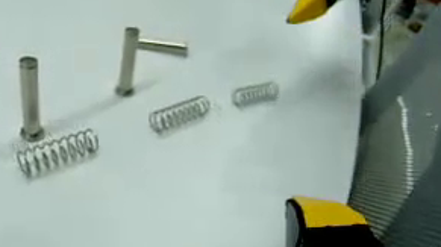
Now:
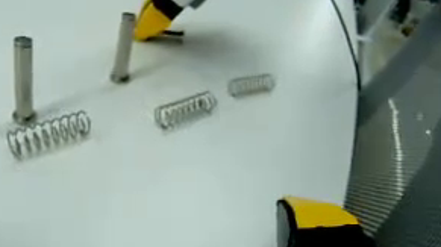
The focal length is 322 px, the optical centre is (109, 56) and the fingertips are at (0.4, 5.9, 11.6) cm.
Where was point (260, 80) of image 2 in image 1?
[264, 88]
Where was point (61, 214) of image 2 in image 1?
[68, 228]
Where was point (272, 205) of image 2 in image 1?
[280, 205]
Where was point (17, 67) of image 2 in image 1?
[23, 86]
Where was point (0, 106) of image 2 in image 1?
[8, 124]
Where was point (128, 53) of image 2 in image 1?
[132, 67]
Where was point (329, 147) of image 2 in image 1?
[333, 153]
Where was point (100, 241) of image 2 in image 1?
out of view
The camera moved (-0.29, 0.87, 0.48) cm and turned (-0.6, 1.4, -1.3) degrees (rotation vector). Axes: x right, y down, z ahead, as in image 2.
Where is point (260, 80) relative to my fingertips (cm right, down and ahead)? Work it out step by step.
In image 1: (264, 88)
Lens distortion: too large to triangulate
Estimated depth ≈ 27.9 cm
Right of the camera ≈ 14.2 cm
Down from the camera ≈ 2.2 cm
Offset = (right, down, depth) - fingertips = (14.2, 2.2, 27.9) - (0.4, 5.9, 11.6) = (13.8, -3.7, 16.3) cm
Between the fingers? no
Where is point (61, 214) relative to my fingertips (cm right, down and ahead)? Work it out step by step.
In image 1: (68, 228)
Lens distortion: too large to triangulate
Estimated depth ≈ 14.5 cm
Right of the camera ≈ -2.4 cm
Down from the camera ≈ 7.8 cm
Offset = (right, down, depth) - fingertips = (-2.4, 7.8, 14.5) - (0.4, 5.9, 11.6) = (-2.8, 1.9, 2.9) cm
Between the fingers? no
